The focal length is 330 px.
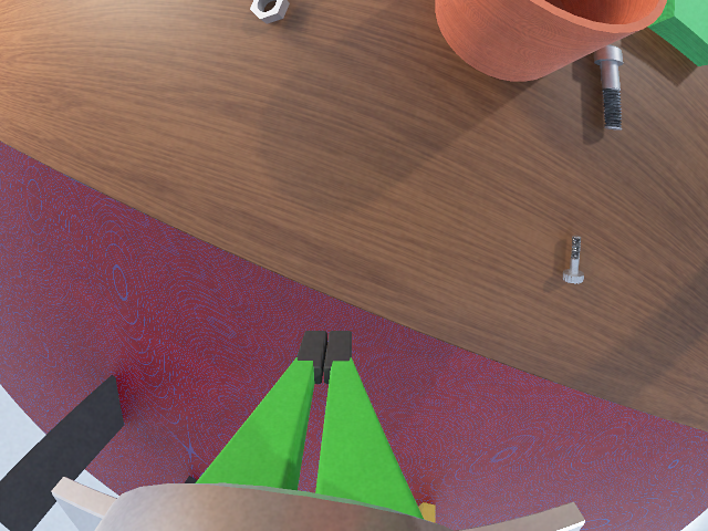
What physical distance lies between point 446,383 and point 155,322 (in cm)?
135.2

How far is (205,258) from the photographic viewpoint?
4.022ft

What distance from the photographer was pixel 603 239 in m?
0.172

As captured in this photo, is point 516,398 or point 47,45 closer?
point 47,45

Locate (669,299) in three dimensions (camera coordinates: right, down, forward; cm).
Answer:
(24.0, 2.6, 17.2)

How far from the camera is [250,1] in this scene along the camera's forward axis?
15.8 centimetres

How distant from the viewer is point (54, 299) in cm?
156.8

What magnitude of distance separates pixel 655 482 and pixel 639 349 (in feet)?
8.734

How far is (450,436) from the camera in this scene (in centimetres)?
132.9

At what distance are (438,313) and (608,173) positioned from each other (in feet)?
0.471

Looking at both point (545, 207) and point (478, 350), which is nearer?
point (545, 207)

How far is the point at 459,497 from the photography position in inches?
58.70

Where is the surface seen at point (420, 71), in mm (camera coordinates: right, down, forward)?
(37, -108, 161)

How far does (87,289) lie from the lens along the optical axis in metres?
1.447

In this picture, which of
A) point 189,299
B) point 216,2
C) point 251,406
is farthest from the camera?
point 251,406

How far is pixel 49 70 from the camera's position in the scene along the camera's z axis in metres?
0.191

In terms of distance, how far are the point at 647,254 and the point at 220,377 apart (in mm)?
1613
